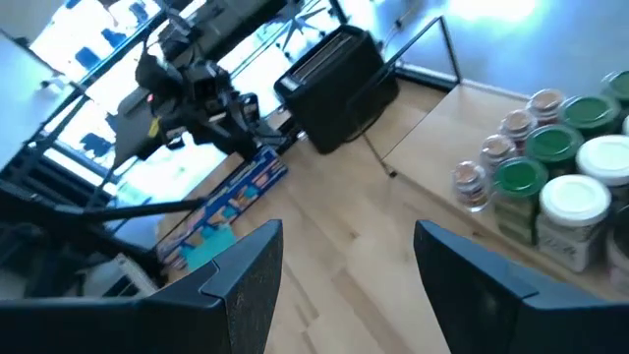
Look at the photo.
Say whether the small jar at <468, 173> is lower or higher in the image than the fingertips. higher
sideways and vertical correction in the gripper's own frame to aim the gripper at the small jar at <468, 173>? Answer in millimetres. 183 millimetres to the right, 84 millimetres down
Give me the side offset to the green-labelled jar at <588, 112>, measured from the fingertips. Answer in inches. 9.6 inches to the right
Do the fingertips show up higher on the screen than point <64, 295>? yes
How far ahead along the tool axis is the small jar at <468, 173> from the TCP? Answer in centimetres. 29.6 centimetres
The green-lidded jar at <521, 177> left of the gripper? no
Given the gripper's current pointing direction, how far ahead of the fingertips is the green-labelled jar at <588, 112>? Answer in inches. 8.2 inches
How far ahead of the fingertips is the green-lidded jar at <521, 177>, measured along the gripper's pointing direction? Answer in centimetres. 18.3 centimetres
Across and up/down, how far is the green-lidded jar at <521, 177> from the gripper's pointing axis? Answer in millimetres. 178 millimetres to the right, 48 millimetres down
